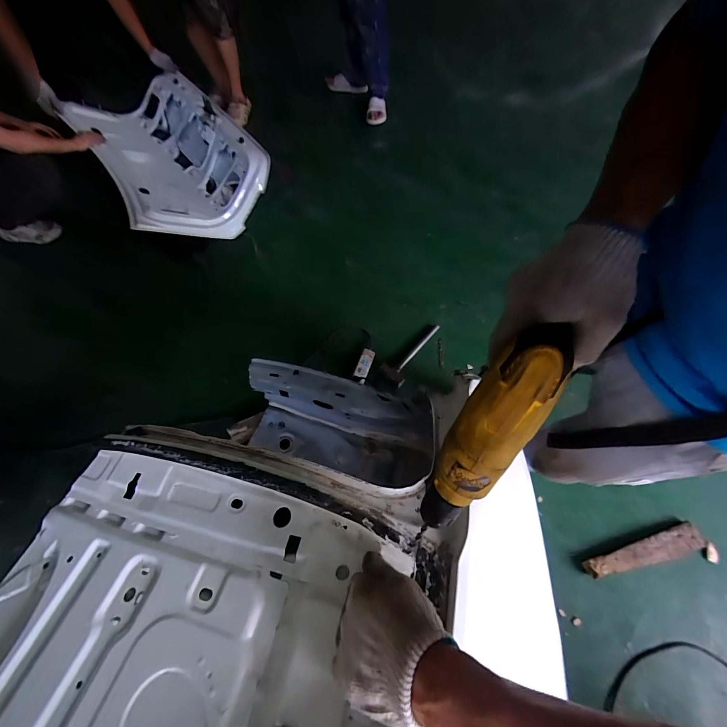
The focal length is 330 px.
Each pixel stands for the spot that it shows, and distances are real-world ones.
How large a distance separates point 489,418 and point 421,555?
0.216 metres

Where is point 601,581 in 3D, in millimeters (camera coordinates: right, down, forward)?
(739, 679, 1022)

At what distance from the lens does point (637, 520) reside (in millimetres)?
1062

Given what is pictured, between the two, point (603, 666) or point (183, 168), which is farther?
point (183, 168)

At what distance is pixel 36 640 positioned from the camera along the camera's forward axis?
0.393m

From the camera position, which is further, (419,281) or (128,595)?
(419,281)

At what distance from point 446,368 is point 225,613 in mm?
1070

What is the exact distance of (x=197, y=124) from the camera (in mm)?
2086

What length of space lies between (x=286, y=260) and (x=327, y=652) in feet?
5.694

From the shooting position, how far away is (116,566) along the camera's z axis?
0.431 m

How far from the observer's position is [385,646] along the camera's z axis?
273 millimetres

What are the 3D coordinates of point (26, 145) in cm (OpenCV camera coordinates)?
(-171.1, -110.7, 167.0)

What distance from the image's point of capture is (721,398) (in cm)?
39.9

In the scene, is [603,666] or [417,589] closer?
[417,589]

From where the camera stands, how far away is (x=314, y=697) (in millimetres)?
317

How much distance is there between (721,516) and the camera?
3.420 feet

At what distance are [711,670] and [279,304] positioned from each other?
81.21 inches

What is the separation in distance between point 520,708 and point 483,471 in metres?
0.147

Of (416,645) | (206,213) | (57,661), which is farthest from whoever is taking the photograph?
(206,213)

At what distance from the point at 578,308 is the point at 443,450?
166mm

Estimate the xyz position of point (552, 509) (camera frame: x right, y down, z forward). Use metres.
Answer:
(0.635, 0.491, 1.104)

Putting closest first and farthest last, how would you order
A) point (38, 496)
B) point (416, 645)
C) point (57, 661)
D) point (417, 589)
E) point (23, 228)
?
point (416, 645) → point (417, 589) → point (57, 661) → point (38, 496) → point (23, 228)

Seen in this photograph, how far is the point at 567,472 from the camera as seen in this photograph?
67.2 centimetres
